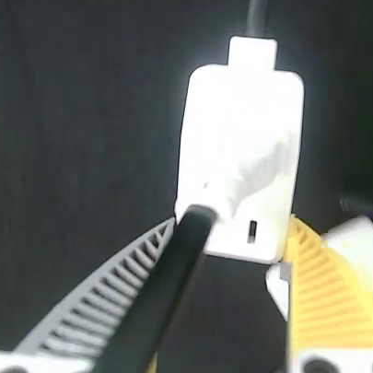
Which is farther away in this picture, pixel <337, 281> or pixel <13, 321>?
pixel <13, 321>
Please compare pixel <351, 237> and the white outlet socket at <243, 137> and say which is nearer to the camera.
white outlet socket at <243, 137>
Am I right that pixel <278, 195> is closer to the camera than pixel <220, 30>, or not? Write 1 for yes and 0 for no.
1
Q: distance between pixel <278, 195> and the white outlet socket at <243, 137>? I need it in cm. Number only.
1.7
What's the range from the camera to pixel <88, 105>? I need it in cm. Number only.
21.5
How far from pixel <99, 30> is pixel <88, 105>? I need it in cm. Number only.
4.0
